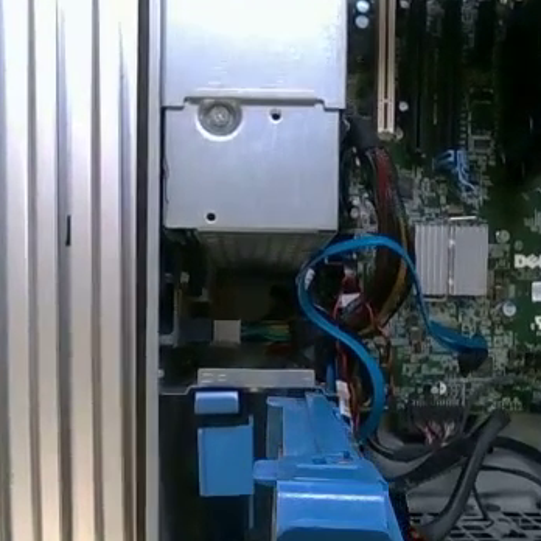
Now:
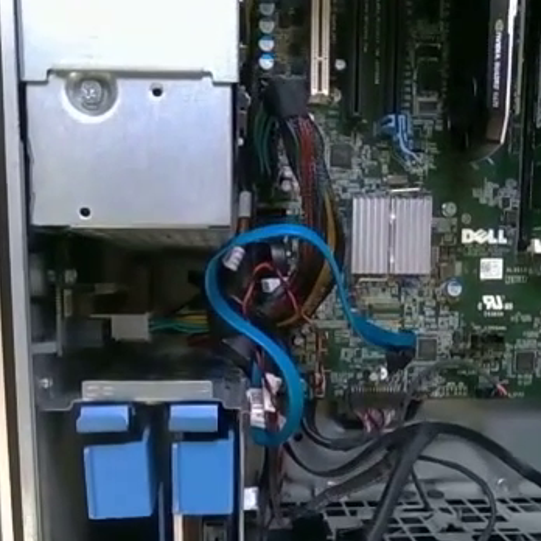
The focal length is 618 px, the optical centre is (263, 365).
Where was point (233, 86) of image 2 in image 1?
[340, 112]
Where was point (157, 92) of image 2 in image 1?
[276, 116]
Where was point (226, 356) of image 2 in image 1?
[301, 364]
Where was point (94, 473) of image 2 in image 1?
[205, 452]
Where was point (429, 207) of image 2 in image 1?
[485, 234]
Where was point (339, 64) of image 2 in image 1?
[402, 106]
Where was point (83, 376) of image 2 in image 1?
[197, 366]
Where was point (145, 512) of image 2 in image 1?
[248, 490]
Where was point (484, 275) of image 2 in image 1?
[536, 298]
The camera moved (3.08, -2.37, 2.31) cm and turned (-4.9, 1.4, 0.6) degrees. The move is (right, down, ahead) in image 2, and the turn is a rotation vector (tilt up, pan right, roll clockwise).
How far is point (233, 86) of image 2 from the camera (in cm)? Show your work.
In image 1: (340, 112)
Lens distortion: small
With the camera's turn undone = (340, 112) rotated by (4.9, -1.4, -0.6) degrees = (324, 48)
Parallax in x = 324 - 233 = 91 px
Pixels from centre = 324 - 263 = 61 px
Depth = (focal length * move right - pixels from centre * move ahead) / parallax = (618 * 3.08 - 61 * 2.31) / 91 = (1903.44 - 140.91) / 91 = 1762.53 / 91 = 19.4 cm
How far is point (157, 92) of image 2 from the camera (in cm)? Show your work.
In image 1: (276, 116)
Lens distortion: small
With the camera's turn undone = (276, 116) rotated by (4.9, -1.4, -0.6) degrees = (258, 52)
Parallax in x = 258 - 157 = 101 px
Pixels from centre = 258 - 263 = -5 px
Depth = (focal length * move right - pixels from centre * move ahead) / parallax = (618 * 3.08 - (-5) * 2.31) / 101 = (1903.44 - (-11.55)) / 101 = 1914.99 / 101 = 19.0 cm
